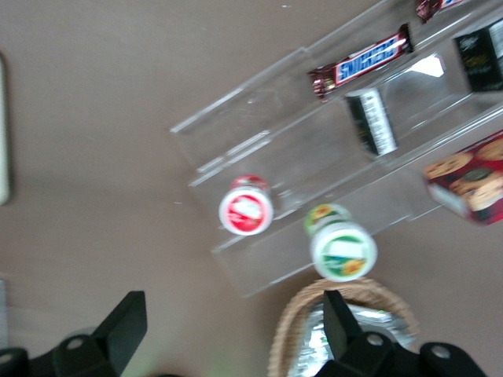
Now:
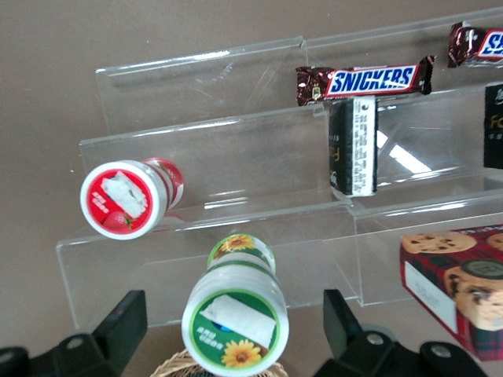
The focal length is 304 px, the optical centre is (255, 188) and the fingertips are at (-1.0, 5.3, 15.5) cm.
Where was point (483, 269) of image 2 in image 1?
[474, 175]
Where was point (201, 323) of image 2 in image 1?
[325, 259]
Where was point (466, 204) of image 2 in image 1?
[469, 127]
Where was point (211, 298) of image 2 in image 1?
[326, 245]
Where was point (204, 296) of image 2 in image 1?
[322, 245]
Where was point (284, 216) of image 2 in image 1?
[341, 185]
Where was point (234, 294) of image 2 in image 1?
[337, 239]
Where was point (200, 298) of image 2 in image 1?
[320, 247]
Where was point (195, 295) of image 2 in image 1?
[316, 247]
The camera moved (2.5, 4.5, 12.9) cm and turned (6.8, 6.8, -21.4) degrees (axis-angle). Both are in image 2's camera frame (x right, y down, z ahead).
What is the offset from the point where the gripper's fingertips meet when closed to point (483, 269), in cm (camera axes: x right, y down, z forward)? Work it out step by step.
In image 1: (474, 175)
Lens distortion: small
With the camera's turn undone = (474, 175) rotated by (-6.8, -6.8, 21.4) degrees = (411, 280)
Parallax in x = 411 - 483 = -72 px
Pixels from centre = 411 - 255 = 156 px
Depth = (focal length × move right - pixels from centre × move ahead) / parallax = (304 × 2.5 - 156 × 12.9) / (-72) = (760 - 2012.4) / (-72) = -1252.4 / (-72) = 17.4 cm
Right of the camera ≈ 13.3 cm
Down from the camera ≈ 4.7 cm
Offset = (right, down, depth) - fingertips = (13.3, 4.7, 17.4) - (-1.0, 5.3, 15.5) = (14.3, -0.6, 1.9) cm
Is that point where the fingertips would close? no
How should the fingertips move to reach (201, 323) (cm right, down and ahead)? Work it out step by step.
In image 1: (325, 259)
Lens distortion: small
With the camera's turn undone = (325, 259) rotated by (-6.8, -6.8, 21.4) degrees = (253, 311)
Parallax in x = 253 - 201 = 52 px
Pixels from centre = 253 - 255 = -2 px
Depth = (focal length × move right - pixels from centre × move ahead) / parallax = (304 × 2.5 - (-2) × 12.9) / 52 = (760 - (-25.8)) / 52 = 785.8 / 52 = 15.1 cm
Right of the camera = (x - centre x) × depth / focal length = (201 - 255) × 15.1 / 304 = -2.7 cm
Down from the camera = (y - centre y) × depth / focal length = (323 - 188) × 15.1 / 304 = 6.7 cm
Offset = (right, down, depth) - fingertips = (-2.7, 6.7, 15.1) - (-1.0, 5.3, 15.5) = (-1.7, 1.4, -0.4) cm
Is that point where the fingertips would close? maybe
